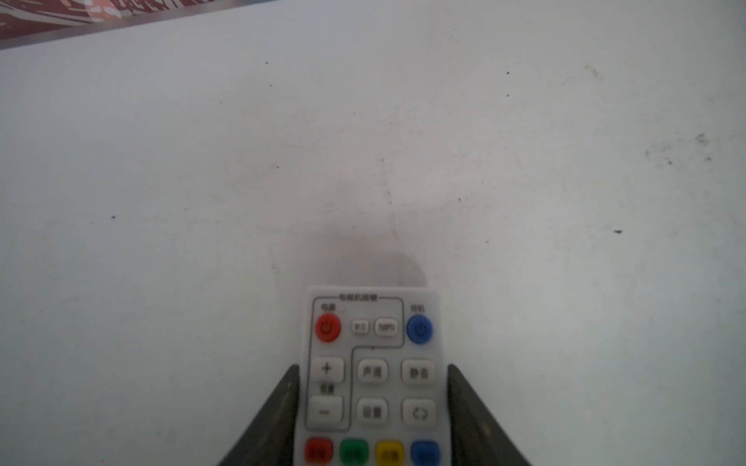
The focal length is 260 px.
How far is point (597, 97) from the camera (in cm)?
12.3
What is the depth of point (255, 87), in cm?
13.1
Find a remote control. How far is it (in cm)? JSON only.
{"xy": [374, 418], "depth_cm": 7.9}
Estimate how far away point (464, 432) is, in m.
0.072
